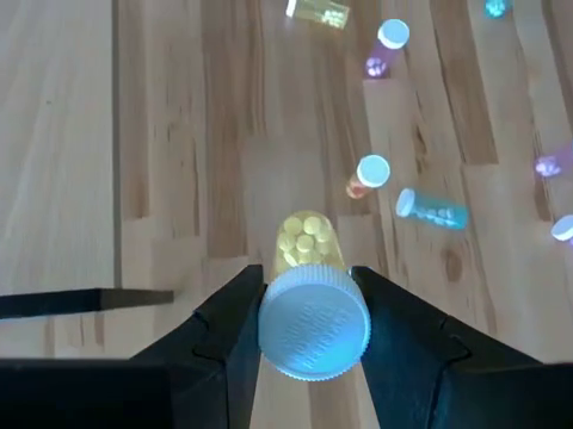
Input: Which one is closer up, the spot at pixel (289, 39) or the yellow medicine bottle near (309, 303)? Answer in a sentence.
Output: Comparing the spot at pixel (289, 39) and the yellow medicine bottle near (309, 303), the smaller distance from the camera belongs to the yellow medicine bottle near (309, 303).
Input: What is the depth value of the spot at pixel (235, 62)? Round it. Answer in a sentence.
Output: As far as I can tell, the spot at pixel (235, 62) is 0.40 metres from the camera.
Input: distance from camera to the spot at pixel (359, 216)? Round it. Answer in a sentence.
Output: The depth at the spot at pixel (359, 216) is 0.38 metres.
